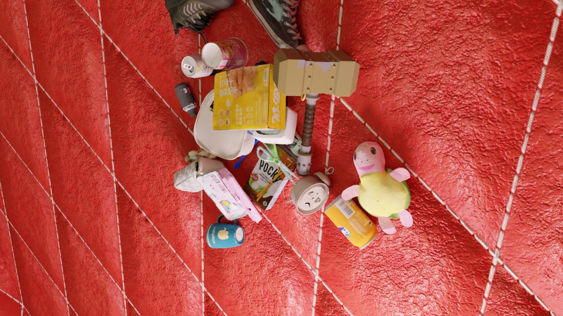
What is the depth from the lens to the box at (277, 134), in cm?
109.4
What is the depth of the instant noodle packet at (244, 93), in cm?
107.9
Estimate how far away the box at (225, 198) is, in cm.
122.8
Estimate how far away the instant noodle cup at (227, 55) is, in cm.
112.5
